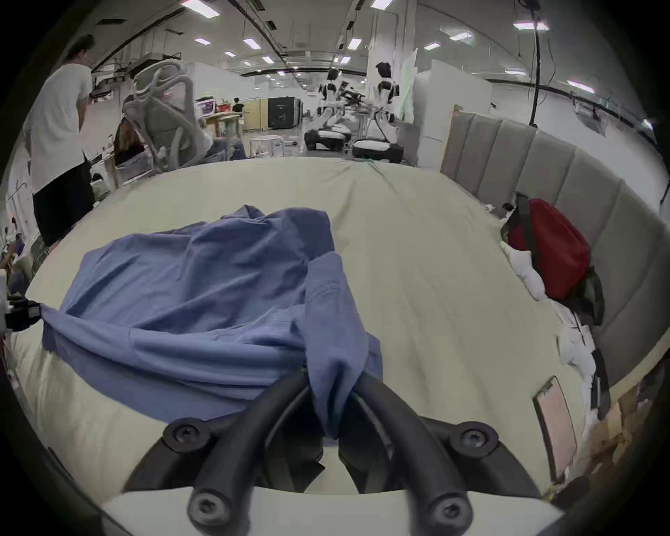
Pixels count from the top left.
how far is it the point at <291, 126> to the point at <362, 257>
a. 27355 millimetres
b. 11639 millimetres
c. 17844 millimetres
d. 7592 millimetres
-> d.
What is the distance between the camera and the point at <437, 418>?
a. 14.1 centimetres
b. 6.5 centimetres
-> a.
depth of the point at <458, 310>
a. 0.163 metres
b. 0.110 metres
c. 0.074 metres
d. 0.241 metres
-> d.
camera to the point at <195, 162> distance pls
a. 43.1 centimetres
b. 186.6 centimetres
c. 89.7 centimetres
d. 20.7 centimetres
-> c.
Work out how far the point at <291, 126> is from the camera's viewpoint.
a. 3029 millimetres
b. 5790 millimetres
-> b.
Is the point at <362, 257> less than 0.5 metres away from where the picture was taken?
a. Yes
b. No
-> a.
